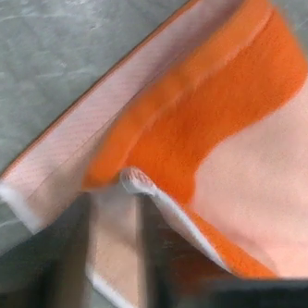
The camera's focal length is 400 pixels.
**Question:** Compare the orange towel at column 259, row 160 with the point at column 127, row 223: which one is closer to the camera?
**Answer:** point at column 127, row 223

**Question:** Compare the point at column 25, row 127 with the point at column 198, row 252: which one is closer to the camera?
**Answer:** point at column 198, row 252

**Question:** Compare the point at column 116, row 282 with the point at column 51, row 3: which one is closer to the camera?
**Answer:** point at column 51, row 3

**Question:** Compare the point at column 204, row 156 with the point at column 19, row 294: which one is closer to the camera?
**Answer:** point at column 19, row 294

